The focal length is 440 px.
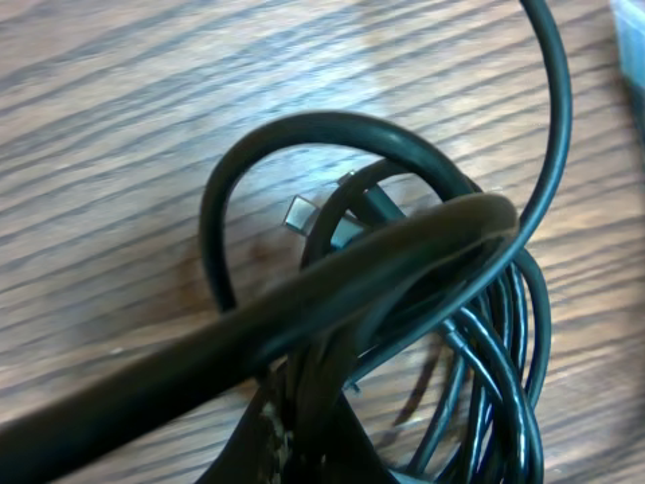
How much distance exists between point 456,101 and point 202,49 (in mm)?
85

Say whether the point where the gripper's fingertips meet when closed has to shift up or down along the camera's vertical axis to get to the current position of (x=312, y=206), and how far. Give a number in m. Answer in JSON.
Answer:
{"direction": "up", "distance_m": 0.045}

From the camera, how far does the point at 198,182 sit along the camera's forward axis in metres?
0.136

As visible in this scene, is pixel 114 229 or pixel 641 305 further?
pixel 641 305

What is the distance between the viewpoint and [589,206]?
6.21 inches

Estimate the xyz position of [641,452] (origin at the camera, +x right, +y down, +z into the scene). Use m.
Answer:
(0.118, 0.078, 0.162)

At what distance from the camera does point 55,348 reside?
130 millimetres

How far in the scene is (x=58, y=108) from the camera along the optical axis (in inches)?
5.08

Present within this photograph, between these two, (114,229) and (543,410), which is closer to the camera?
(114,229)

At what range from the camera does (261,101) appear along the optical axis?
0.139 metres

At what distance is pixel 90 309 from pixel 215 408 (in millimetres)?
49

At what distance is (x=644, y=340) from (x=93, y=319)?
0.628 feet

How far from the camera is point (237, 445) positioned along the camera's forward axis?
0.064 metres

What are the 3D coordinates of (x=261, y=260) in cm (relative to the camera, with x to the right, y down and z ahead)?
(-2.0, 0.6, 13.9)

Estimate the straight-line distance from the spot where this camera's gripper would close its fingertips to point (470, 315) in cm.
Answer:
5.6

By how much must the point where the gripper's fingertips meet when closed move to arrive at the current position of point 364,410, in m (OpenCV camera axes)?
(0.018, 0.022, 0.050)

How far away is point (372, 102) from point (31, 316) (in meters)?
0.126

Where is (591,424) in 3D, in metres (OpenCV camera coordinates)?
(0.097, 0.066, 0.159)

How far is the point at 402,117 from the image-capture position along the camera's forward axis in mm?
146

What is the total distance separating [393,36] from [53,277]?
0.132 metres

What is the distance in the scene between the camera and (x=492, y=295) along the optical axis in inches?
5.29

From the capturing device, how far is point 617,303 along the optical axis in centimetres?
16.0

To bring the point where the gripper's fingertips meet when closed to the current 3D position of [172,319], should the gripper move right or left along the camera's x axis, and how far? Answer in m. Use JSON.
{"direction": "left", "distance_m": 0.043}

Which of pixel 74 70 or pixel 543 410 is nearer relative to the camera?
pixel 74 70

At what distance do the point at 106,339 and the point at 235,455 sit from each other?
0.089 metres
